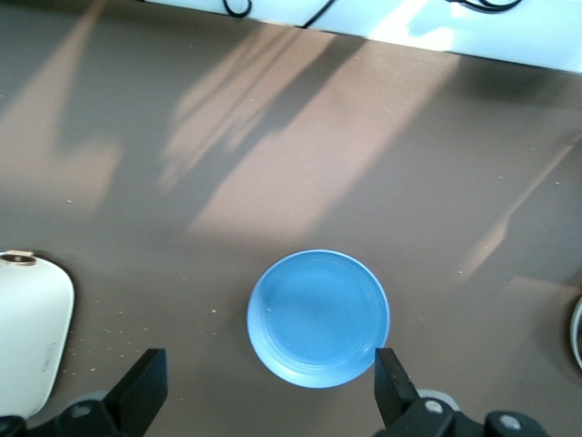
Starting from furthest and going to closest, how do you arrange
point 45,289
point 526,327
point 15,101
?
point 526,327
point 15,101
point 45,289

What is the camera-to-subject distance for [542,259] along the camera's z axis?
51.8 cm

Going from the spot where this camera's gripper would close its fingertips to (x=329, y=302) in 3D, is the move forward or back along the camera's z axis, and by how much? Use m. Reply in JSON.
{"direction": "forward", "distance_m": 0.345}

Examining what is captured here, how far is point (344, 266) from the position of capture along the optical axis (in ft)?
1.636

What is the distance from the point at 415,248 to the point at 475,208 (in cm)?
10.5

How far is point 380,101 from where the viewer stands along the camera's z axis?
498 millimetres

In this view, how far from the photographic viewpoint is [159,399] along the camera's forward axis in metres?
0.143

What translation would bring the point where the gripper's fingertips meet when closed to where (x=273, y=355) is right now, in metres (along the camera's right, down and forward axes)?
(-0.019, 0.129, 0.341)

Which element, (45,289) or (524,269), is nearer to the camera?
(45,289)

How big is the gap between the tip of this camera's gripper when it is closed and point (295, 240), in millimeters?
346

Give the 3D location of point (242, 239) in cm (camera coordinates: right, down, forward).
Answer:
(-7.4, 2.5, 50.7)

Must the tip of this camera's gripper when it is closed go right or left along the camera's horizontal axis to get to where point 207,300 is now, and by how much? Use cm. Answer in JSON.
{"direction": "left", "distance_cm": 11.5}

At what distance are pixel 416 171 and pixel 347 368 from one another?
0.300 m

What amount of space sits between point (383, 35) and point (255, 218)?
0.315 meters

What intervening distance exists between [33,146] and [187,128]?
0.718 ft

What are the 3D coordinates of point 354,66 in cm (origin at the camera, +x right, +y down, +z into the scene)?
(8.5, -22.0, 49.4)

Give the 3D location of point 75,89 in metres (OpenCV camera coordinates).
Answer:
(-0.305, -0.185, 0.487)

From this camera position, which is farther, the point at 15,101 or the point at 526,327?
the point at 526,327

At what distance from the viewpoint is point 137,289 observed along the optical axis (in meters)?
0.508

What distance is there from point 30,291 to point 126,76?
307 millimetres

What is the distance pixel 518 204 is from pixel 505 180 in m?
0.041

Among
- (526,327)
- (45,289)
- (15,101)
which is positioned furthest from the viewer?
(526,327)

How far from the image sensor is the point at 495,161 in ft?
1.663

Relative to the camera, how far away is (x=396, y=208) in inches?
20.02

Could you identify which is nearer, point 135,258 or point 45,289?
point 45,289

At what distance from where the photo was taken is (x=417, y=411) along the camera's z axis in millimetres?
103

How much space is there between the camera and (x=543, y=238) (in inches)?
20.30
